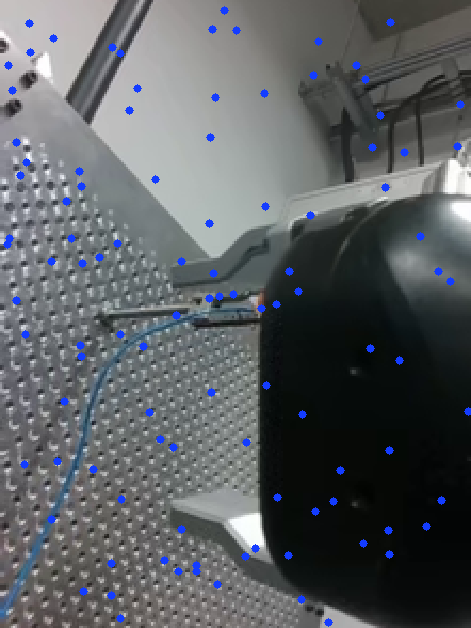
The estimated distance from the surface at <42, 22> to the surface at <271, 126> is 0.89 meters.
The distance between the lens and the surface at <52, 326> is 0.48 meters.
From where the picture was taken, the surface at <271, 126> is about 2.08 meters away.
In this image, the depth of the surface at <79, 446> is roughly 0.49 meters.
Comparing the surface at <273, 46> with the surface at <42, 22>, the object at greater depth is the surface at <273, 46>.
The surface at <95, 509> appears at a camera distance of 0.50 meters.
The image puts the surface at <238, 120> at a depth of 1.92 meters.
